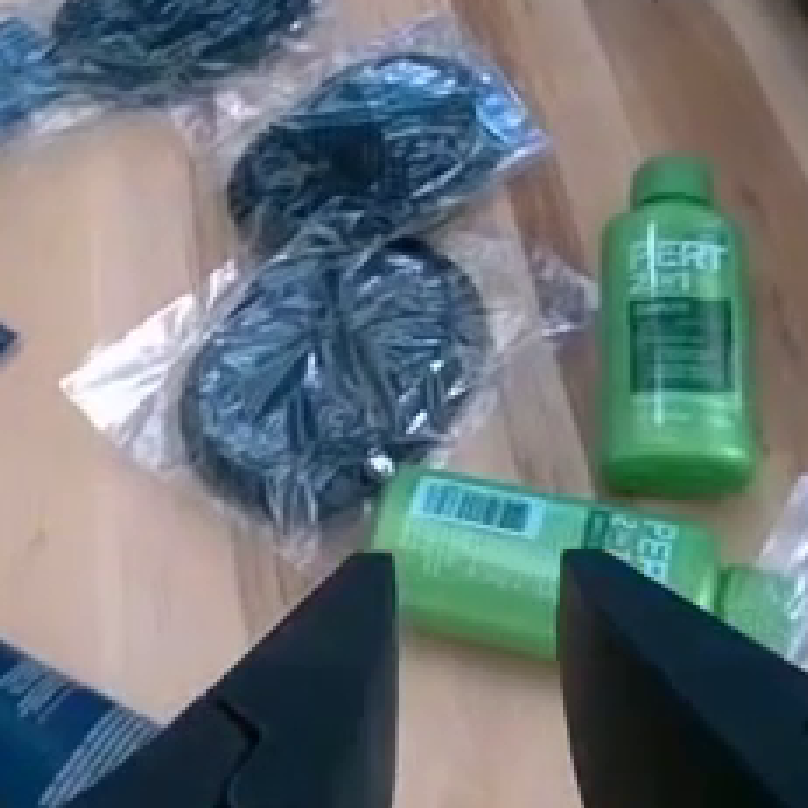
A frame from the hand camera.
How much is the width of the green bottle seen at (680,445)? 3.6 cm
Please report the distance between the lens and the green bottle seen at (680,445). 27.2 cm
